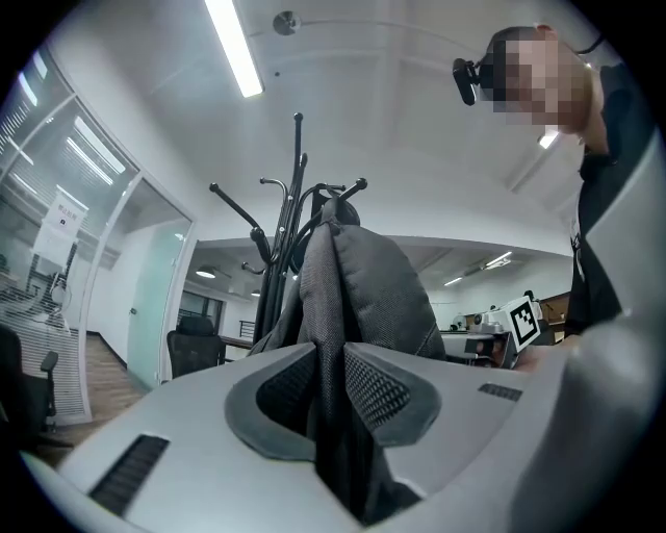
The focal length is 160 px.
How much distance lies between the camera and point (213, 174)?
6.400 ft

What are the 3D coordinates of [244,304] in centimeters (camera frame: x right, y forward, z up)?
(-354.6, 602.9, -154.7)

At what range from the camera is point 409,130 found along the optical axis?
172.9 centimetres

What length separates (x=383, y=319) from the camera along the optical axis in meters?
0.12

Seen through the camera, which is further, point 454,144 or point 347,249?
point 454,144

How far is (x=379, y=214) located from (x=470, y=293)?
745.6 centimetres

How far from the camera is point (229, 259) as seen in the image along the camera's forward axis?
174.54 inches

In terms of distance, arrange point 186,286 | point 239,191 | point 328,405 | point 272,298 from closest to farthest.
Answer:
point 328,405
point 272,298
point 239,191
point 186,286

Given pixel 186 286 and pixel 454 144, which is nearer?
pixel 454 144

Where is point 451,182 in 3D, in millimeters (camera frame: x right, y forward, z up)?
(1949, 1951, 1357)

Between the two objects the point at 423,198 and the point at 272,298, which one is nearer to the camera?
the point at 272,298

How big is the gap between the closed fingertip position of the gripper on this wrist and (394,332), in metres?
0.05

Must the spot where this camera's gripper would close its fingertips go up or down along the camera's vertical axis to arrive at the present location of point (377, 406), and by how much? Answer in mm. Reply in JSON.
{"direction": "down", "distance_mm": 24}

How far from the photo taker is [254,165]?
2096 millimetres

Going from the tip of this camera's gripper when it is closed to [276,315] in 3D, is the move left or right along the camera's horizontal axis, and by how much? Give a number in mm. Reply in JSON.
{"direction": "left", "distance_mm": 106}

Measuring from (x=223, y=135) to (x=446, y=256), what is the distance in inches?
250.97

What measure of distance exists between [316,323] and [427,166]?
3059 millimetres

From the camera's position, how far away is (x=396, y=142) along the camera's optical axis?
1.93 meters

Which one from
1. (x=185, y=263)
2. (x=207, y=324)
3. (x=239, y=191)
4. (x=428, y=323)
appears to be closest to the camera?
(x=428, y=323)

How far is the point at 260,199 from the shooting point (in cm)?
208.5

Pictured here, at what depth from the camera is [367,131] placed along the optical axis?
1846 millimetres

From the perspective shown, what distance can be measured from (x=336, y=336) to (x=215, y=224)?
8.428ft

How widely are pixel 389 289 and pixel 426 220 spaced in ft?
6.84

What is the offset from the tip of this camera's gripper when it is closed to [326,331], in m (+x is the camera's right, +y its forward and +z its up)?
(-0.010, 0.007, 0.004)

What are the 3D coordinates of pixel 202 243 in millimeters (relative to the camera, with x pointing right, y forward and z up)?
(-1804, 1878, 352)

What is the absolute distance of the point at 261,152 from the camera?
77.17 inches

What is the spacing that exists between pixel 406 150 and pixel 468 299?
7284mm
